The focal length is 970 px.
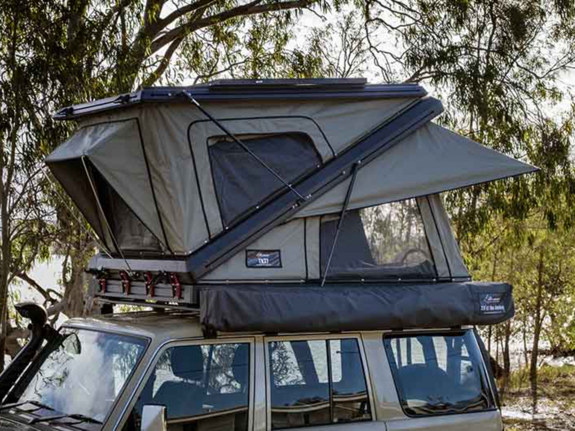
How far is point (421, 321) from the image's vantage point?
6.52 m

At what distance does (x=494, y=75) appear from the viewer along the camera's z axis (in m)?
14.2

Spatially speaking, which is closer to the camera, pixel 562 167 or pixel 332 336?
pixel 332 336

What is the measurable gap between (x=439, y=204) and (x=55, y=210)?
538cm

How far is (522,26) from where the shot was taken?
48.9 feet

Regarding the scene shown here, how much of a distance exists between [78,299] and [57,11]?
376 centimetres

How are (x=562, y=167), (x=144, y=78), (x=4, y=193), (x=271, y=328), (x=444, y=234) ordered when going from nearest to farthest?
(x=271, y=328) → (x=444, y=234) → (x=4, y=193) → (x=144, y=78) → (x=562, y=167)

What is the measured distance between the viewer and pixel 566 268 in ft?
64.9

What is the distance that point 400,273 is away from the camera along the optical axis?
23.4ft

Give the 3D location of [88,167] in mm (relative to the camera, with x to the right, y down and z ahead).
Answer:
(-1471, -352, 7125)

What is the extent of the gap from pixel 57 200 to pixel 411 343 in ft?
18.4

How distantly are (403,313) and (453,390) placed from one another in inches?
31.3

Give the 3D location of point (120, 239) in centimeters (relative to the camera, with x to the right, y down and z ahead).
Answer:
(-125, 18, 723)

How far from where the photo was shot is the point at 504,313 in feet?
22.8

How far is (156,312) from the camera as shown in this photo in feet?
21.6

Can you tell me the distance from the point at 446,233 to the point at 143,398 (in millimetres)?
2921

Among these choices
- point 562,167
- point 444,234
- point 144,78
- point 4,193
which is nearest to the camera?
point 444,234

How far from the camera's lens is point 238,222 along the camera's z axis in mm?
6527

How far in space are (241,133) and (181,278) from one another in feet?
3.84

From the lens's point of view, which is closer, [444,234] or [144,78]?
[444,234]

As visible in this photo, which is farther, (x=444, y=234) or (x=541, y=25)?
(x=541, y=25)

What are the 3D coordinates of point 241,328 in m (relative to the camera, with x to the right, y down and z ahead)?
(-0.27, 0.66, 5.69)

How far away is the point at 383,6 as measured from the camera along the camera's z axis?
582 inches
